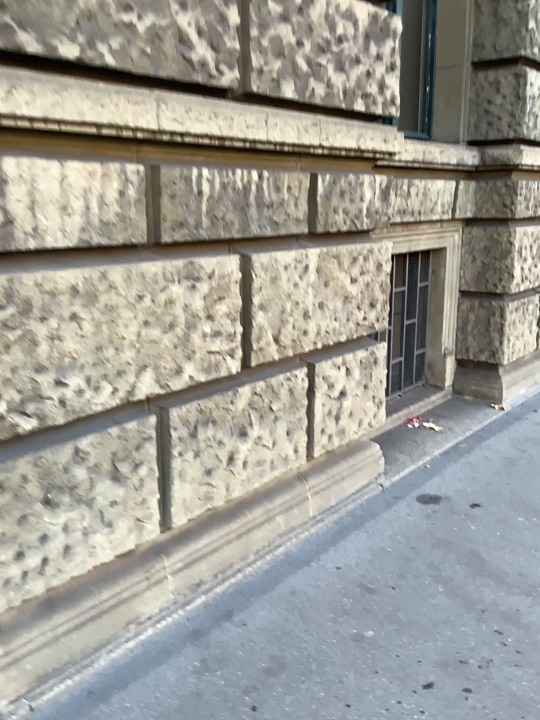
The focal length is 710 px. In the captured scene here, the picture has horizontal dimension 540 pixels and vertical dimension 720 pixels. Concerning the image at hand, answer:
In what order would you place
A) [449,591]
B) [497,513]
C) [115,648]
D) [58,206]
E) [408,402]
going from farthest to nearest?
[408,402] > [497,513] > [449,591] > [115,648] > [58,206]

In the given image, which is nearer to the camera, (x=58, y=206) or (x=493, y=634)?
(x=58, y=206)

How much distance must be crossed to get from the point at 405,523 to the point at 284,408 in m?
0.83

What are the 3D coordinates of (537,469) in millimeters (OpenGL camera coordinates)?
(1452, -594, -3860)

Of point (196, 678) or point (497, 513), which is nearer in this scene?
point (196, 678)

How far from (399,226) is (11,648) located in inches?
108

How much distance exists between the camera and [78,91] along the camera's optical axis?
77.4 inches

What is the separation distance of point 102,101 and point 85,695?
176cm

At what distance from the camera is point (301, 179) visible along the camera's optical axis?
2.92 meters

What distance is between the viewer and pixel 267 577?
2.82 meters

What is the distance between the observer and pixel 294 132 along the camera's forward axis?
2774 millimetres

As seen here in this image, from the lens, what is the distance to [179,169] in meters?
2.38

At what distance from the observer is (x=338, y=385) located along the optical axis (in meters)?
3.32

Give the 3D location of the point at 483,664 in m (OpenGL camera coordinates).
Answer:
(0.70, -0.99, -2.33)

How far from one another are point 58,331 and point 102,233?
328mm

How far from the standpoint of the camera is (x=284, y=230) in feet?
9.37

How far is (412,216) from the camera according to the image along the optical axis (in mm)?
4001

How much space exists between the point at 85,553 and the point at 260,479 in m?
0.90

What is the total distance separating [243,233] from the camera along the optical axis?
267 centimetres

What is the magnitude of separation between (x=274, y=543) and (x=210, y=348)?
37.6 inches

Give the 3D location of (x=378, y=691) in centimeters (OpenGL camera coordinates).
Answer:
(33, -102, -220)

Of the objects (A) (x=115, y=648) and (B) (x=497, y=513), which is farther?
(B) (x=497, y=513)

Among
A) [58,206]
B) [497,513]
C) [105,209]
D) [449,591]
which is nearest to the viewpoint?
[58,206]
